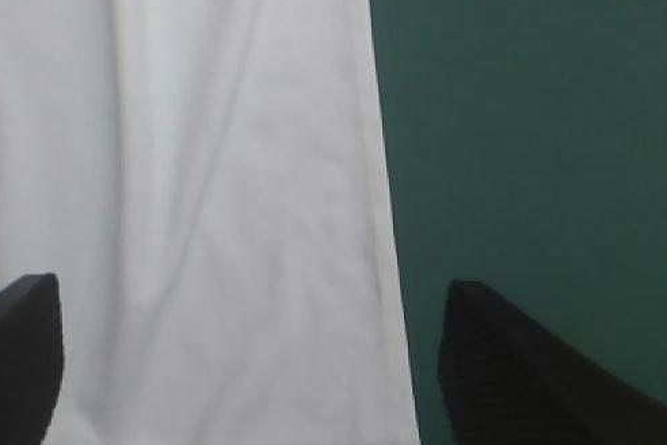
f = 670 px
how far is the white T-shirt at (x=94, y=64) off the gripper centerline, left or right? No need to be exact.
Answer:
0.07 meters to the left.
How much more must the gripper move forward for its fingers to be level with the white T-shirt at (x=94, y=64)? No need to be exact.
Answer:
0.20 meters.
